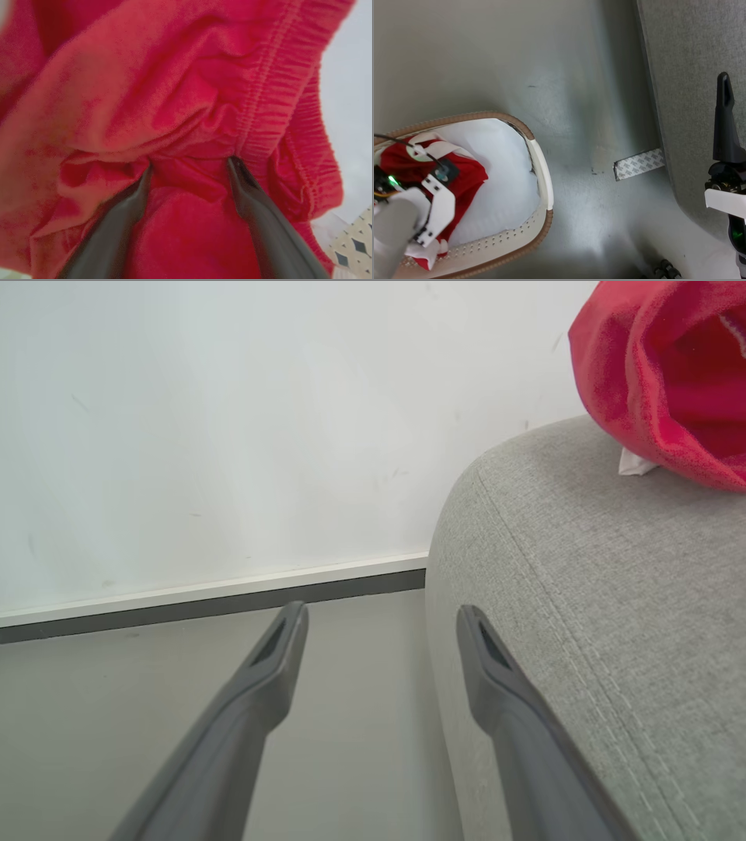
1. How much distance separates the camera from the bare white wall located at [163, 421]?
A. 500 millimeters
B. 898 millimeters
A
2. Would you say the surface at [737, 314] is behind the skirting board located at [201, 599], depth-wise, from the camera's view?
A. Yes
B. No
B
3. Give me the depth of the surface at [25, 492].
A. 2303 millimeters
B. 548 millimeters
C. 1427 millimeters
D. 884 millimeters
B
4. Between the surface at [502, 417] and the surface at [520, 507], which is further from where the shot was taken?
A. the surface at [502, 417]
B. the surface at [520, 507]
A
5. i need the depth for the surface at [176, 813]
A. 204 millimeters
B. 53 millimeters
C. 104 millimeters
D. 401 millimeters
B
